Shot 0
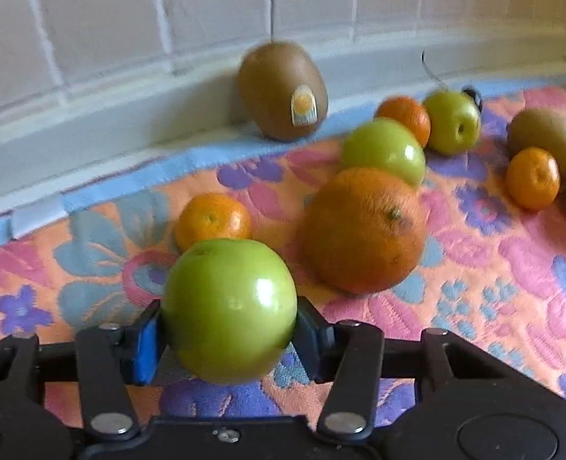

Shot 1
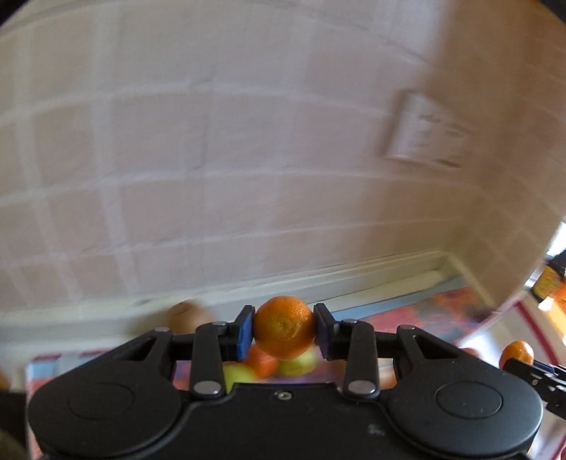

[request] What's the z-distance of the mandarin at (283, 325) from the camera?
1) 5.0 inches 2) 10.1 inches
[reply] 1
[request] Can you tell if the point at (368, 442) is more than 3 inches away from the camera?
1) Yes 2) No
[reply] 2
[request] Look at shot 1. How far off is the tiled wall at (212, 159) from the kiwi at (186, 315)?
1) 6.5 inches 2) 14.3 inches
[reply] 1
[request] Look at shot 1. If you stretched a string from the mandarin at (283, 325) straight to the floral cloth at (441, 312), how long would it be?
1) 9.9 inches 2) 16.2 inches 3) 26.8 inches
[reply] 2
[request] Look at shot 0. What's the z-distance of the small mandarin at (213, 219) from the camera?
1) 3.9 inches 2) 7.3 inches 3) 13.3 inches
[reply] 2
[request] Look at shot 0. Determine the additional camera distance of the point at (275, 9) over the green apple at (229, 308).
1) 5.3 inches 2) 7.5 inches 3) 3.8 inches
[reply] 1
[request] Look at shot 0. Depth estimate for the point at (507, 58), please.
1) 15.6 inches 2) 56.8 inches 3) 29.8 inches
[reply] 1
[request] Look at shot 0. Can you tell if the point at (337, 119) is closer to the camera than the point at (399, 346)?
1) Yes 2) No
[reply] 2
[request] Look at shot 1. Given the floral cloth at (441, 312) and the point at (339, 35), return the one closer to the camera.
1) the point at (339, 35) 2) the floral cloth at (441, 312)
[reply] 1
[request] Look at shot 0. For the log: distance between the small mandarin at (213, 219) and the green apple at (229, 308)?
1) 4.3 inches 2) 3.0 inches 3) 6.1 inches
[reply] 2
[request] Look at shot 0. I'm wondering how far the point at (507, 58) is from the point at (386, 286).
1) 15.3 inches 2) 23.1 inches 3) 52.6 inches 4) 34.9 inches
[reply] 1
